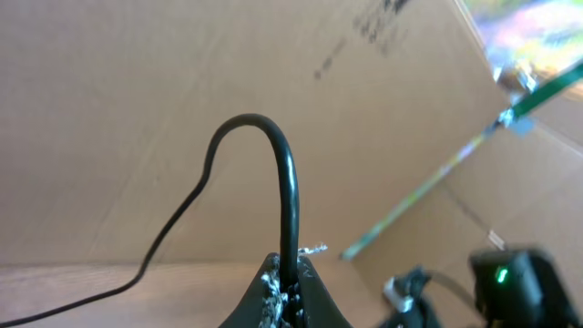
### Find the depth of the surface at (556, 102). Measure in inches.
32.5 in

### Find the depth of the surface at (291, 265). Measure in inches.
3.4 in

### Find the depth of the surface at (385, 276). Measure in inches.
41.1 in

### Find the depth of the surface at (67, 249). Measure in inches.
20.2 in

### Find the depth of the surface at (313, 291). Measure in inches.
2.7 in

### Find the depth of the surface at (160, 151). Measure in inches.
18.5 in

